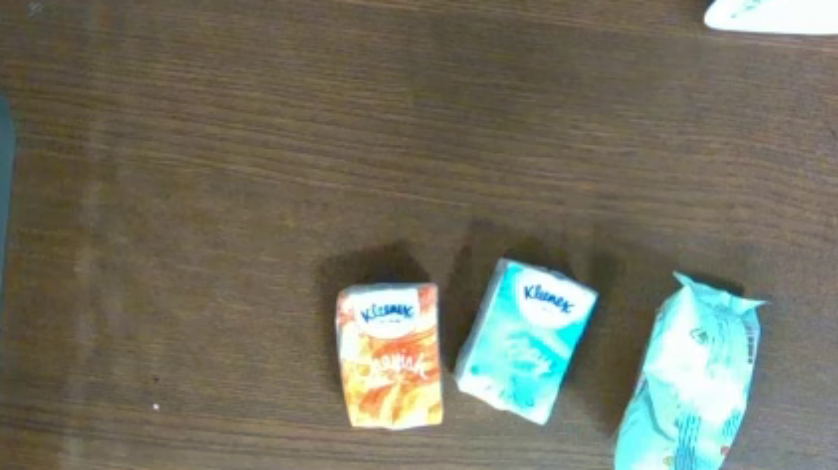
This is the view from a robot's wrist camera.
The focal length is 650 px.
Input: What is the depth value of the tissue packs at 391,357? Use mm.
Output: 346 mm.
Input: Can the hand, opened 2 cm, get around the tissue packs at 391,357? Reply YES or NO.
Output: NO.
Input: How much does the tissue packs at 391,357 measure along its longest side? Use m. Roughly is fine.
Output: 0.08 m.
